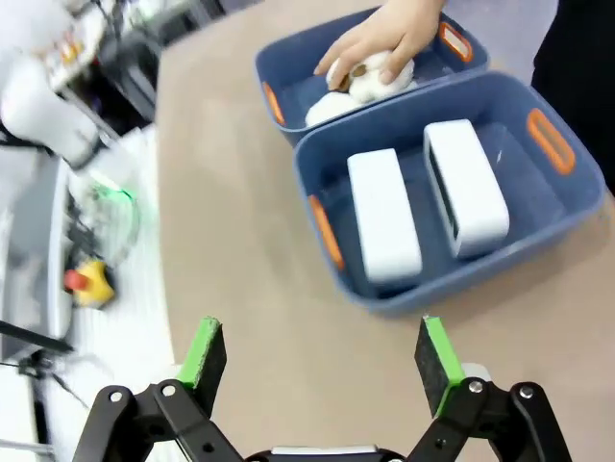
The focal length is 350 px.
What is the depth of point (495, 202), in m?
0.276
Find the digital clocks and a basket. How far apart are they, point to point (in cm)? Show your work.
Digital clocks: at (383, 219), depth ≈ 30.0 cm
Basket: at (567, 206), depth ≈ 31.2 cm
Offset in the image plane ≈ 22.4 cm
Depth offset = 31.2 − 30.0 = 1.2 cm
Total distance = √(offset in the image plane² + depth offset²) = √(22.4² + 1.2²) = 22.4 cm
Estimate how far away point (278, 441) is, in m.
0.321
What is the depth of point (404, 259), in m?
0.285
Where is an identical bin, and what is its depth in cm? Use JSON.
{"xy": [289, 58], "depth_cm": 47.1}
